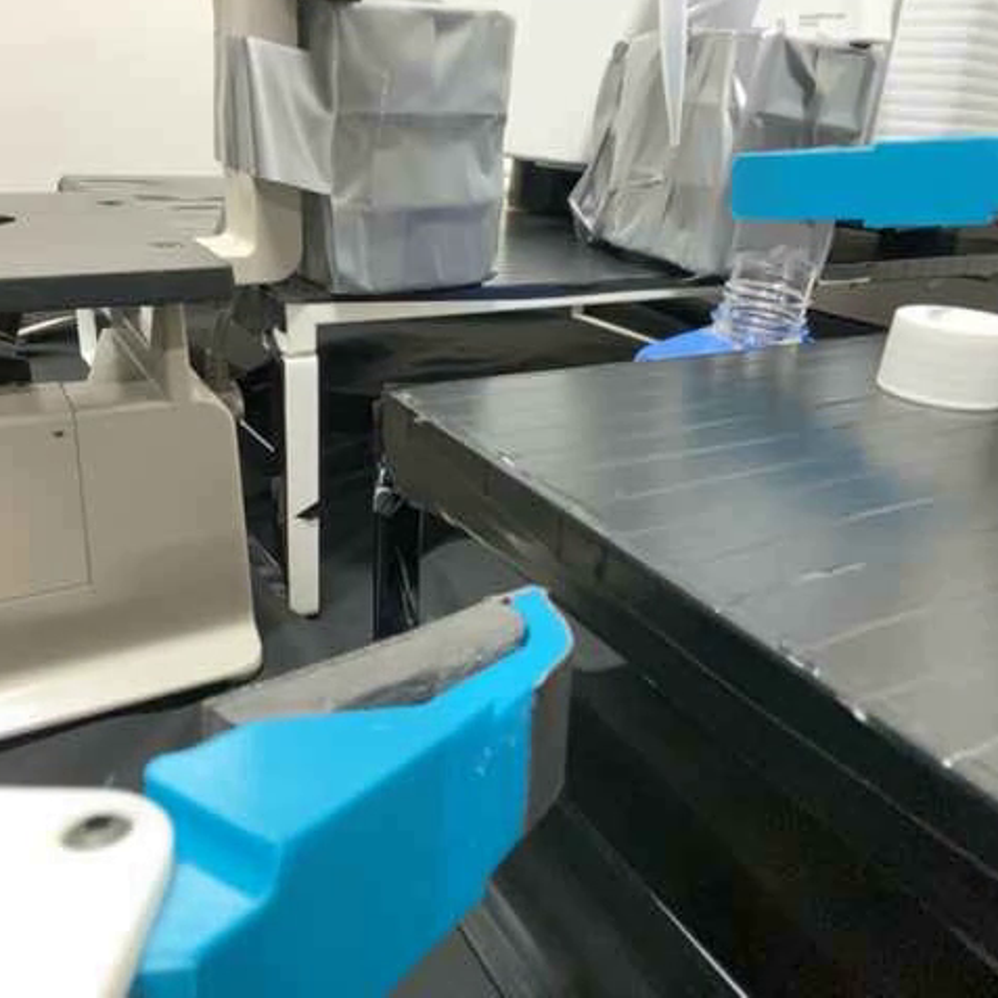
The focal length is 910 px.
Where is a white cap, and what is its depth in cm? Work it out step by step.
Position in the image: (948, 358)
Endpoints: (939, 406), (963, 308)
Size in pixels = sqrt((963 - 939)^2 + (406 - 308)^2) = 101 px
Physical size: about 3.3 cm
Distance from the camera = focal length * physical size / size in pixels = 910 * 3.3 / 101 = 29.7 cm
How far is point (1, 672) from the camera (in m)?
0.364
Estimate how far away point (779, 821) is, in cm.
17.8
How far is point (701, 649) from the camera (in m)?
0.175
